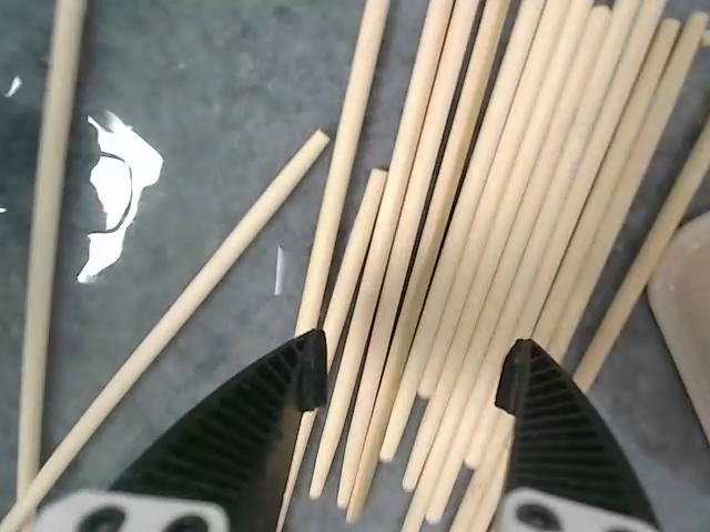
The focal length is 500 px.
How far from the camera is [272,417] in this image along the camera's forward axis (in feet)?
0.324

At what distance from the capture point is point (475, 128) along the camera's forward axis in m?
0.137

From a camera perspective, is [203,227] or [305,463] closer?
[203,227]

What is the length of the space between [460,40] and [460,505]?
5.65 inches

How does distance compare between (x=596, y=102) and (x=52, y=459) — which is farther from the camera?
(x=52, y=459)

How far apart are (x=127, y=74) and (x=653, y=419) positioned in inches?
7.39

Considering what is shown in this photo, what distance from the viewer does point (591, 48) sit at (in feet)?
0.419

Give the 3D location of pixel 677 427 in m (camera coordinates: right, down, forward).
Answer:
(0.102, 0.053, 0.165)

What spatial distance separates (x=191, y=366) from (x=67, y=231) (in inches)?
2.04

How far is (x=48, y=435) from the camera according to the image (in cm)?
15.8

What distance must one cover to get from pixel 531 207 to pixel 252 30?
0.287 ft

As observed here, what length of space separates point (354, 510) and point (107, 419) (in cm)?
8.4

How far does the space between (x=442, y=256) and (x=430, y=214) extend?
1.3 centimetres

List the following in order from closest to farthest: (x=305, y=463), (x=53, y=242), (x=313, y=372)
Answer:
(x=313, y=372) < (x=53, y=242) < (x=305, y=463)

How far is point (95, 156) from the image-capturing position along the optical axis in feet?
0.444

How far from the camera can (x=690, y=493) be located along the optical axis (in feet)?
0.566

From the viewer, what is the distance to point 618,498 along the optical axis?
0.079 meters

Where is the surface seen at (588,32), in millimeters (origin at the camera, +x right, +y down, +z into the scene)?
(56, -59, 127)

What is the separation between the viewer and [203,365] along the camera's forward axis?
0.501 feet

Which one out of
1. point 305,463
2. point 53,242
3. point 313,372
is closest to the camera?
point 313,372

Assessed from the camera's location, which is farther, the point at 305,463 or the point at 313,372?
the point at 305,463

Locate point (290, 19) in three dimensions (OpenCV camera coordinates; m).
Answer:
(-0.020, -0.063, 0.128)

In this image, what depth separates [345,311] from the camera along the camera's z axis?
0.146 metres
